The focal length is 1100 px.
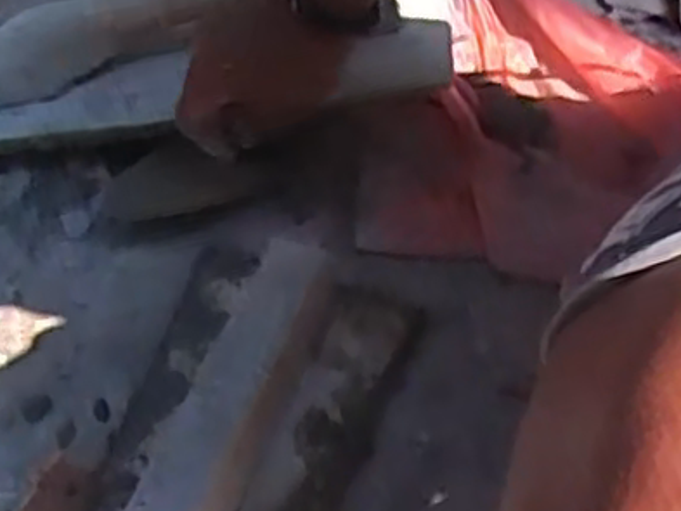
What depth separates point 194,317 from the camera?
670 mm

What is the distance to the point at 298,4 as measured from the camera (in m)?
0.536

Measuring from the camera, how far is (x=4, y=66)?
0.730 meters

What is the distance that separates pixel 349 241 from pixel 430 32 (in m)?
0.141

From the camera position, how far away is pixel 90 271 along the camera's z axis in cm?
69.8

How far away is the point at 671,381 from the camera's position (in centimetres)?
21.3

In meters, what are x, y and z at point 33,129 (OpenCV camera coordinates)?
(-0.197, -0.081, 0.717)

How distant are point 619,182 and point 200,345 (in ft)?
0.912

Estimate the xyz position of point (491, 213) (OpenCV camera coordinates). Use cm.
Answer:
(9.5, -2.6, 69.1)

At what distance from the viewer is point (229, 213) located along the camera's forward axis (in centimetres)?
68.4

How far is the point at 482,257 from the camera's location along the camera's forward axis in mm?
674

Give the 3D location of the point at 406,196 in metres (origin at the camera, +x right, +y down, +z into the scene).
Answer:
(0.043, -0.037, 0.704)

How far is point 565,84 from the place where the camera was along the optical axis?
2.404 feet

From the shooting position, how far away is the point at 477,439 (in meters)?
0.616
